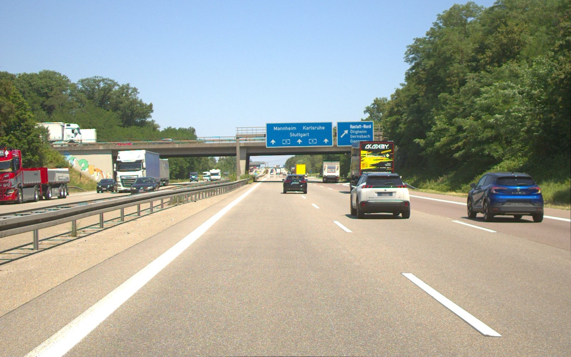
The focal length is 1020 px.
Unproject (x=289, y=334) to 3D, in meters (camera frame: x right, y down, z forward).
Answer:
(0.05, 1.52, 9.78)

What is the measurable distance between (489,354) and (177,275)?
743 centimetres

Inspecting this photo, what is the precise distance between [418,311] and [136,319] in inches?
123

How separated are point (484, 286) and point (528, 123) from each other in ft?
183

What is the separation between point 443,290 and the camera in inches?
537

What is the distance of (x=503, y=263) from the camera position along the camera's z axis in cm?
1791

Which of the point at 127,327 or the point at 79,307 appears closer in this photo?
the point at 127,327

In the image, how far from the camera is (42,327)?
1024cm

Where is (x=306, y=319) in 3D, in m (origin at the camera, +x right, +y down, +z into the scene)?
(0.24, 1.53, 10.86)

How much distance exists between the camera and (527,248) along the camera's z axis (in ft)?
69.6

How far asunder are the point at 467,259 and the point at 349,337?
964 cm

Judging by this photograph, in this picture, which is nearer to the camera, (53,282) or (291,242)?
(53,282)

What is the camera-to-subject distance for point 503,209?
30760 mm

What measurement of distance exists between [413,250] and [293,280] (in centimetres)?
617

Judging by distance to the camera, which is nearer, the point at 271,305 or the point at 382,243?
the point at 271,305

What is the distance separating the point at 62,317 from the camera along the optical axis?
1085 centimetres

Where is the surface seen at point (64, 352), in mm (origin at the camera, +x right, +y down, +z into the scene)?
(-1894, 1530, 8816)

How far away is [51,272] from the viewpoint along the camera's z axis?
16.0m

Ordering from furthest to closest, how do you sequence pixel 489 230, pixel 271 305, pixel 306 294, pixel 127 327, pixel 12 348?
pixel 489 230
pixel 306 294
pixel 271 305
pixel 127 327
pixel 12 348

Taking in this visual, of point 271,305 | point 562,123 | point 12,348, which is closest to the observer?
point 12,348

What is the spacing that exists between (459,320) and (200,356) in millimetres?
3355

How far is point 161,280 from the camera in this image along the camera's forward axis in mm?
14699

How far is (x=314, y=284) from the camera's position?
14094 mm
